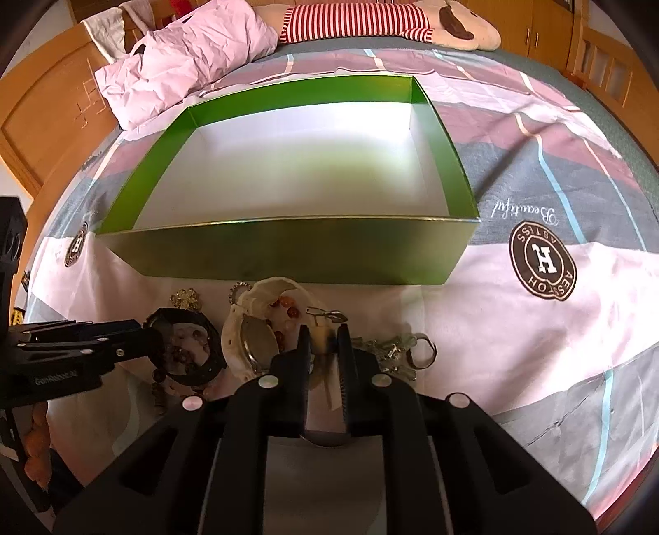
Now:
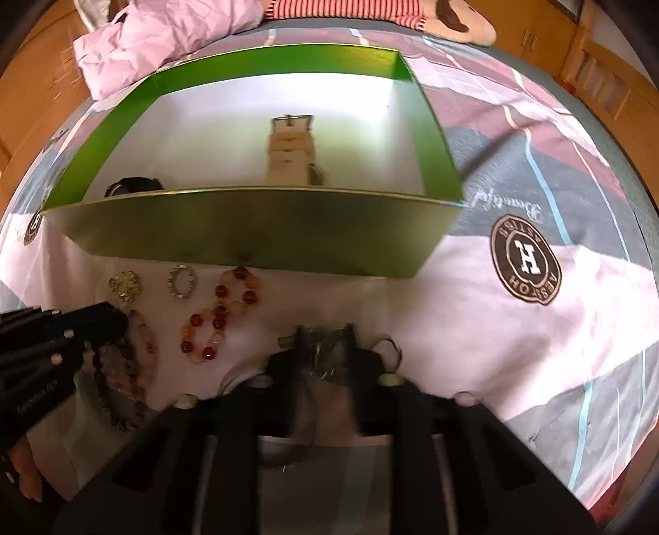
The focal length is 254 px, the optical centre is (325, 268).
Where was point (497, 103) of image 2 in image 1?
[509, 111]
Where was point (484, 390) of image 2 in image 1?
[509, 378]
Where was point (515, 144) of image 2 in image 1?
[528, 151]
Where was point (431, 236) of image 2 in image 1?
[455, 249]
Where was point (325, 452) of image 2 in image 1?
[372, 440]
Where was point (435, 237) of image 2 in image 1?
[458, 249]
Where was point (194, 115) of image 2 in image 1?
[227, 145]
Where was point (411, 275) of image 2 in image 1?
[442, 282]
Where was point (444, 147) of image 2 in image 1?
[459, 166]
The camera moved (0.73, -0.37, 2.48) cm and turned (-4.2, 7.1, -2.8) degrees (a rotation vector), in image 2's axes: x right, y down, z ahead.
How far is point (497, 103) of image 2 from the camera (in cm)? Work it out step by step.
In image 1: (509, 111)
Lens distortion: too large to triangulate
Depth by eye ≈ 27.6 cm
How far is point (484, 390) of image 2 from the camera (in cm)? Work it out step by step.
In image 1: (509, 378)
Lens distortion: too large to triangulate
Depth by eye ≈ 11.9 cm
